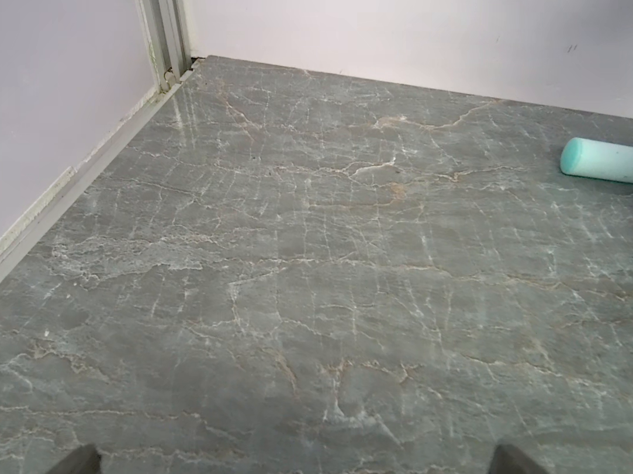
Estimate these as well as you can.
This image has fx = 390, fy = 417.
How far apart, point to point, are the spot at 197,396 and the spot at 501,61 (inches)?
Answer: Best guess: 15.3 in.
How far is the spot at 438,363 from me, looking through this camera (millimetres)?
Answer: Roughly 209 mm from the viewpoint.
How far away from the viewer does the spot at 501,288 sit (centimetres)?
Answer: Roughly 24.3 cm from the viewpoint.
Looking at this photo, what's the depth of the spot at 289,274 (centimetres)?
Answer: I'd say 24.0 cm.
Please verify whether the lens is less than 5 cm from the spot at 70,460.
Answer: No.
